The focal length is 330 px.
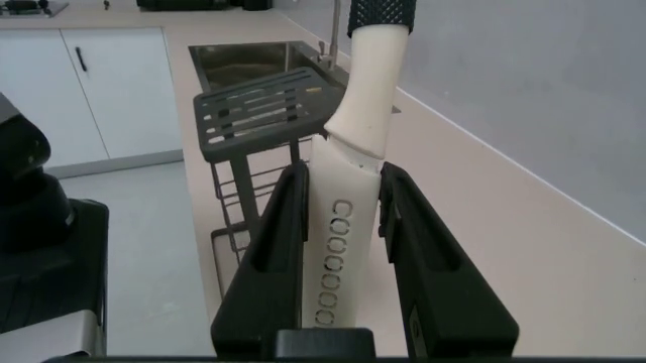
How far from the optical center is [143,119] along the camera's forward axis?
63.56 inches

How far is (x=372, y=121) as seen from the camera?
10.5cm

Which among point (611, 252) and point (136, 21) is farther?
point (136, 21)

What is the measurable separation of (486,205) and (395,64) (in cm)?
43.1

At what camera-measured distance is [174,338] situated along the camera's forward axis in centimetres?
104.1

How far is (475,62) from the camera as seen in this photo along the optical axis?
711 mm

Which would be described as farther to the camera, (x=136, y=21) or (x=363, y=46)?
(x=136, y=21)

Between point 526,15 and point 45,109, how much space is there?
1.796 meters

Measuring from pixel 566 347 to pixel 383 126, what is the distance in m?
0.357

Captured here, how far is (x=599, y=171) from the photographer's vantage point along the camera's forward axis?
0.525 meters

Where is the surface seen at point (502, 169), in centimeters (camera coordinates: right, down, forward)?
(29.3, -2.0, 53.1)

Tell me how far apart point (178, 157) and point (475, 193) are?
1657mm

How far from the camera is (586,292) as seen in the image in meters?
0.364

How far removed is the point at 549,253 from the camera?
15.95 inches

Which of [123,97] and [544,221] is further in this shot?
[123,97]

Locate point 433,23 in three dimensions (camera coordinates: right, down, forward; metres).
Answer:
(0.274, -0.386, 0.798)

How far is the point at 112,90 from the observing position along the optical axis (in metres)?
1.485

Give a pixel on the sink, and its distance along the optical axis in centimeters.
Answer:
(247, 55), 106.3 centimeters
